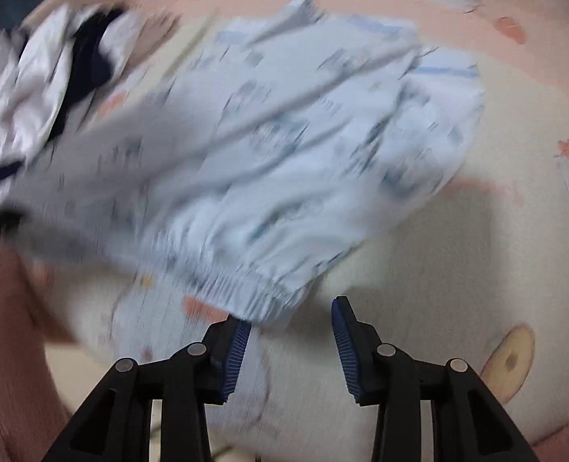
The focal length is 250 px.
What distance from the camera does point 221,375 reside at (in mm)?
72

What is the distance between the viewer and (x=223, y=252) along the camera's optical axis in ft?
0.453

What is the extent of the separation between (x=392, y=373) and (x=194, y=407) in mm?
61

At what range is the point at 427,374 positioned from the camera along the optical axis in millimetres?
66

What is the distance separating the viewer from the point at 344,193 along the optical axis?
0.486 ft

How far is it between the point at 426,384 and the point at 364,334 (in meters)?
0.036

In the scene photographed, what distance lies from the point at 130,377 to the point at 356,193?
0.149 m

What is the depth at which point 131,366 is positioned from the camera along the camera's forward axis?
0.219 ft

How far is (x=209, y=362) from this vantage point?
0.252ft

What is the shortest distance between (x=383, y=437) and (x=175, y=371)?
65 millimetres

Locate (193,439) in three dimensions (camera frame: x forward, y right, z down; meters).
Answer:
(0.041, -0.022, 0.049)

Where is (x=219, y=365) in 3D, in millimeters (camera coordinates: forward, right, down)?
(75, -23, 46)

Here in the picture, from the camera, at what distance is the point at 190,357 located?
75 mm

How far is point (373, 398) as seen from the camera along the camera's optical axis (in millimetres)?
63

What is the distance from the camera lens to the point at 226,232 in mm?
140

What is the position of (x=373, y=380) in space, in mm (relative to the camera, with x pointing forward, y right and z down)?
(67, 29, 49)

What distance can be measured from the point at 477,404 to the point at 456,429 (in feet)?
0.053
